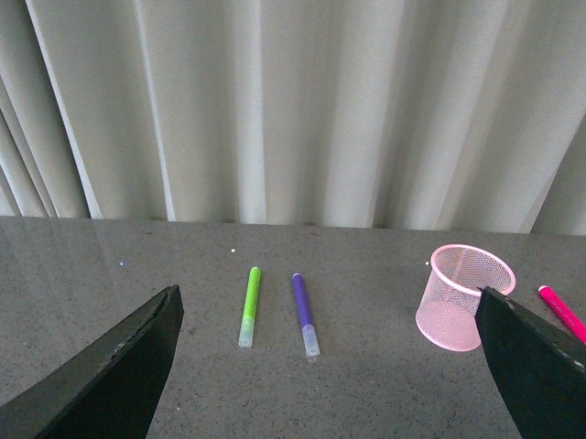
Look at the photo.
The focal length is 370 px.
Q: As seen in the photo, which lies farther from the camera: pixel (308,136) or pixel (149,24)?
A: pixel (308,136)
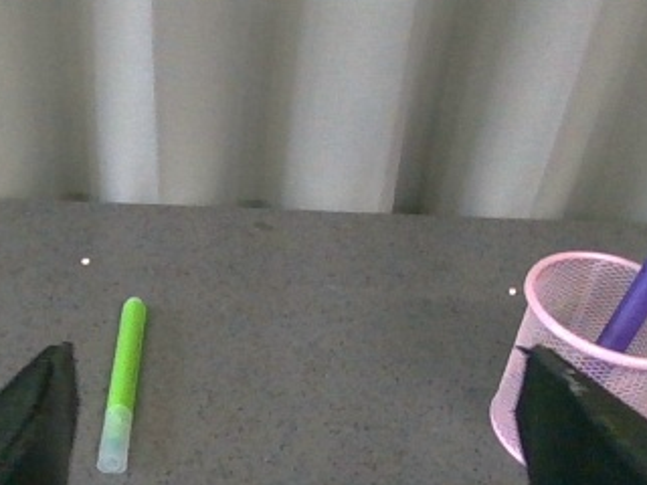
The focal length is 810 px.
Q: As seen in the photo, which lies farther from the camera: pixel (387,221) or pixel (631,477)?
A: pixel (387,221)
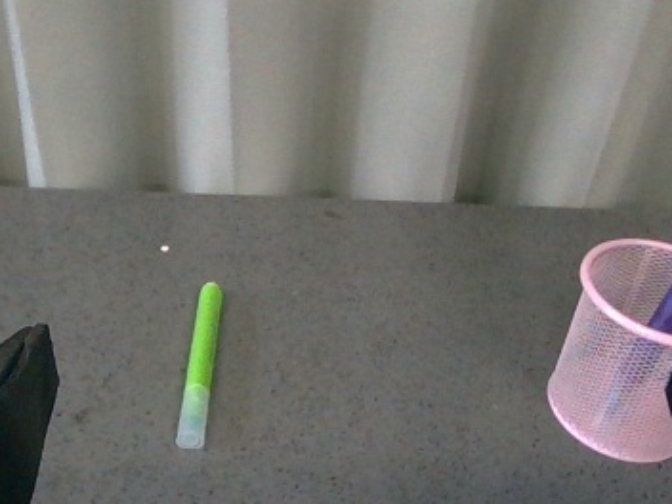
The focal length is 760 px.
Q: As seen in the photo, which lies farther from the camera: pixel (323,445) or pixel (113,207)?
A: pixel (113,207)
